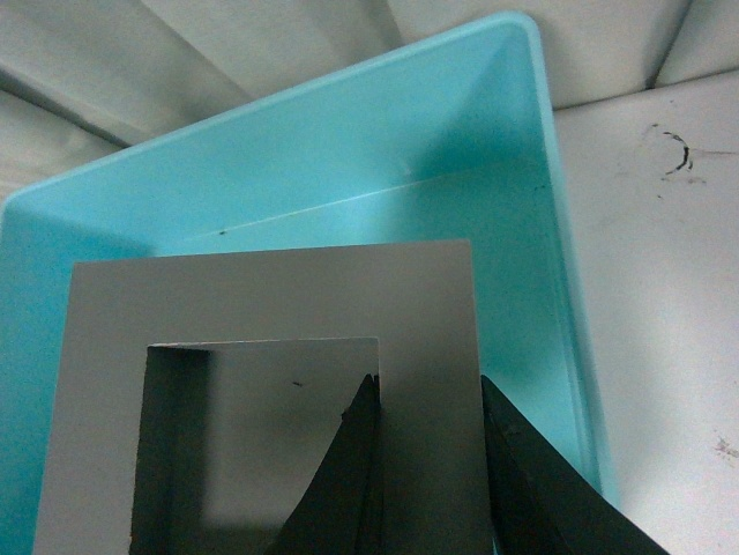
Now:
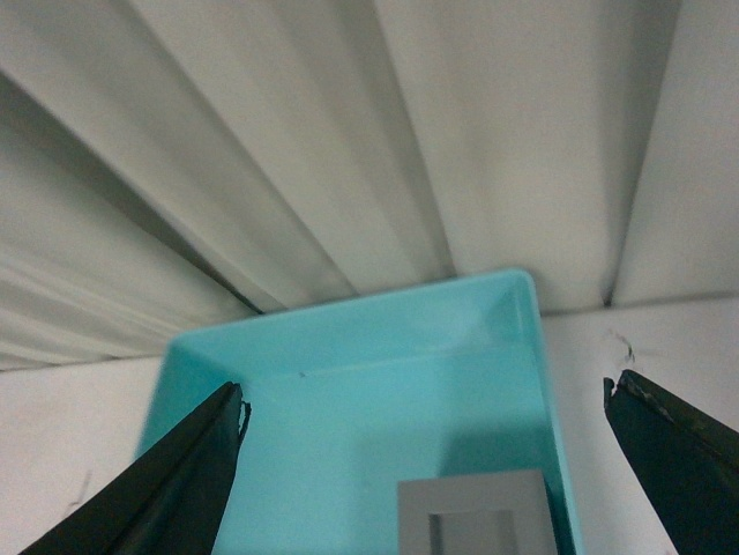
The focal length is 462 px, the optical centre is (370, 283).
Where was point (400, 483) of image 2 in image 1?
hidden
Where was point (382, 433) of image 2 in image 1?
hidden
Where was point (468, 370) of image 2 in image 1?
[442, 204]
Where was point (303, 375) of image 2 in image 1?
[226, 232]
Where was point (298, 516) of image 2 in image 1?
hidden
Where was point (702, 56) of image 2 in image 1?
out of view
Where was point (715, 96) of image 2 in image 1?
out of view
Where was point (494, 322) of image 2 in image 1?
[476, 125]
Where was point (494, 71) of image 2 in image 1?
out of view
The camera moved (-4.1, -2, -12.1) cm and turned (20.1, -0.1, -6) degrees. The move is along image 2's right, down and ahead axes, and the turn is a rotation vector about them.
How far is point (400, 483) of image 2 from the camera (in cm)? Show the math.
Match in image 1: hidden, so can't triangulate
Depth ~ 28.8 cm
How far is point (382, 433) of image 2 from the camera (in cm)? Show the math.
Match in image 1: hidden, so can't triangulate
Depth ~ 39.4 cm
